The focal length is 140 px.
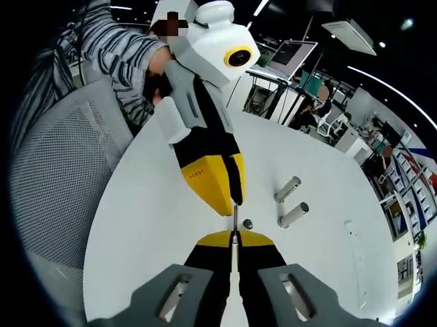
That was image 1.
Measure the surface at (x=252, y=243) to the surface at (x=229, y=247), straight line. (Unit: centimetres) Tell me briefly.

1.6 centimeters or so.

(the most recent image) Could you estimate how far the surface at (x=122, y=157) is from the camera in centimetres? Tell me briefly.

That's 22.6 centimeters.

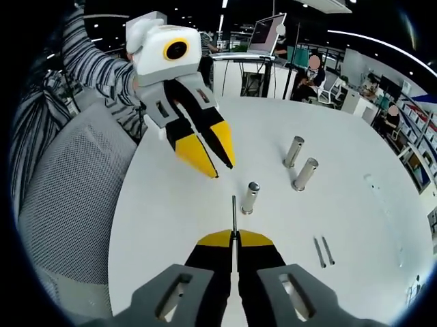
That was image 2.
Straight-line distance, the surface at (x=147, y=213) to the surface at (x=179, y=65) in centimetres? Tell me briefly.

Straight line: 20.8 centimeters.

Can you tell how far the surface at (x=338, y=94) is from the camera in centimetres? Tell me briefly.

Its depth is about 228.0 centimeters.

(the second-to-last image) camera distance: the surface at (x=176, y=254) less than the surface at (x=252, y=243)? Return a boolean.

false

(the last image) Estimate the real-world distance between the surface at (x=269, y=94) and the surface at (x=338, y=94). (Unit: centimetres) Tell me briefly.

Close to 217.7 centimeters.

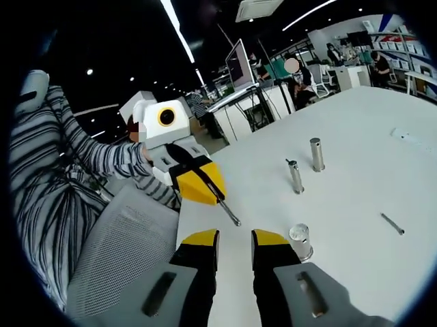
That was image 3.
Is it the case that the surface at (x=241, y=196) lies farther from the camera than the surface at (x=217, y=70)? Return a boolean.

false

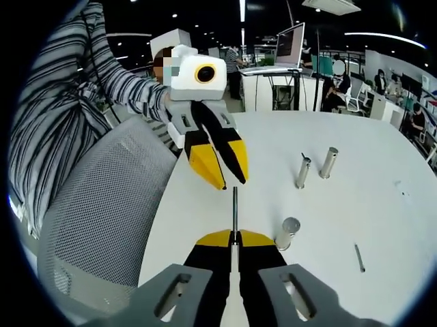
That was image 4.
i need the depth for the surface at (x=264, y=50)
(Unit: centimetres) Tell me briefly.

I'd say 329.3 centimeters.

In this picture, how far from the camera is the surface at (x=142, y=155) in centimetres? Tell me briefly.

27.1 centimeters.

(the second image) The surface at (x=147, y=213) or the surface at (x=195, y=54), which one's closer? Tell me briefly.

Looks like the surface at (x=195, y=54).

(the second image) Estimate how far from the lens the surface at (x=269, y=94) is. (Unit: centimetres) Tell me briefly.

I'd say 179.4 centimeters.

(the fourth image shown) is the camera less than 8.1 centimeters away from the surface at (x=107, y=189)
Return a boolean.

false

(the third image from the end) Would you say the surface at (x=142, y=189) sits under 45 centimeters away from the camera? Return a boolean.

true

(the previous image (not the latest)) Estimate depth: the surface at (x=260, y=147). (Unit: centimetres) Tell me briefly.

I'd estimate 43.3 centimeters.

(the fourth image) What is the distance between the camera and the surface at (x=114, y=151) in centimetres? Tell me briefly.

Roughly 21.4 centimeters from the viewpoint.

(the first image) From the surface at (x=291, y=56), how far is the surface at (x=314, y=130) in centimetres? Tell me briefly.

About 190.5 centimeters, straight-line.

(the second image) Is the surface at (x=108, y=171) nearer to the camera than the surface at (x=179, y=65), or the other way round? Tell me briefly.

That's the surface at (x=179, y=65).

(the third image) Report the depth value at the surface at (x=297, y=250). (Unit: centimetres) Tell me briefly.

The surface at (x=297, y=250) sits about 12.0 centimeters away.

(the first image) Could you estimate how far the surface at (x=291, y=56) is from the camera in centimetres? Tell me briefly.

48.1 centimeters or so.

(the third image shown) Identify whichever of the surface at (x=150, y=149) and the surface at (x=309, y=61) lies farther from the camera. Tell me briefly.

That's the surface at (x=309, y=61).

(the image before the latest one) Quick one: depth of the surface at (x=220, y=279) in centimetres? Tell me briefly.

About 15.6 centimeters from the camera.

